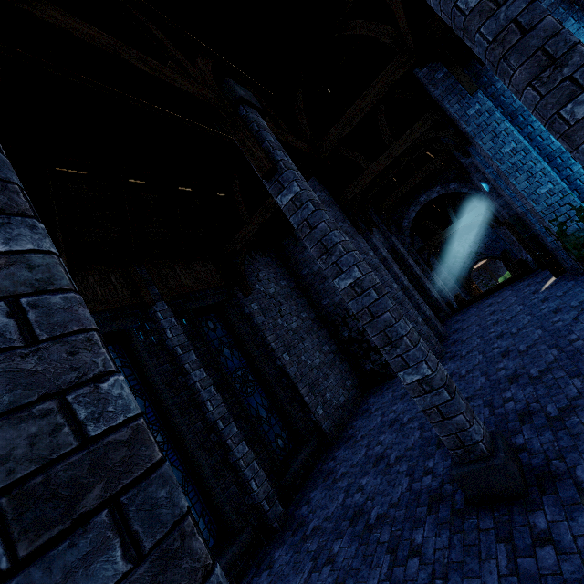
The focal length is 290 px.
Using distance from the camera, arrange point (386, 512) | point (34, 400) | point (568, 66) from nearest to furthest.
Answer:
point (34, 400) < point (568, 66) < point (386, 512)

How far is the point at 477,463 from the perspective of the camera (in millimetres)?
3809

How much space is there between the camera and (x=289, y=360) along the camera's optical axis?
30.9ft

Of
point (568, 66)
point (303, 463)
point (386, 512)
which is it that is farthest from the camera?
point (303, 463)

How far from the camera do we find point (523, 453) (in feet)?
13.8

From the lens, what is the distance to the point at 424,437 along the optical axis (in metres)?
6.15

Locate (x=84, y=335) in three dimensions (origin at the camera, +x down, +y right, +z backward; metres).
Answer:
(0.18, -0.84, -1.19)

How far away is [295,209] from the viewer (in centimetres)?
459

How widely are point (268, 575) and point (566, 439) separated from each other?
5228mm

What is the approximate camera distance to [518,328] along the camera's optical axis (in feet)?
27.5

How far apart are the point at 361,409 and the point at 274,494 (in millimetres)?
4633

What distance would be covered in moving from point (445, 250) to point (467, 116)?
62.1ft

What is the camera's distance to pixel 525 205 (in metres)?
8.73

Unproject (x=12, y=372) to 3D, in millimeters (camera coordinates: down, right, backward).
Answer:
(268, -927, -968)

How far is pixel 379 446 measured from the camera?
6977 mm

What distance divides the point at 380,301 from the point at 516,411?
11.4 ft

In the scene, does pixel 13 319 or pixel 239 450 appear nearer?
pixel 13 319

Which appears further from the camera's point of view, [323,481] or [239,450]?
[323,481]

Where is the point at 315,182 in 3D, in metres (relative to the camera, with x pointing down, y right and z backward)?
(-4.18, 0.89, -11.20)

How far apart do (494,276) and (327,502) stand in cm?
4497

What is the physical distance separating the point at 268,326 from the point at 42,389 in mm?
8681

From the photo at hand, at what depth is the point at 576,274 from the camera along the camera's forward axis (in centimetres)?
930

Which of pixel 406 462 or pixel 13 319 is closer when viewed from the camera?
pixel 13 319
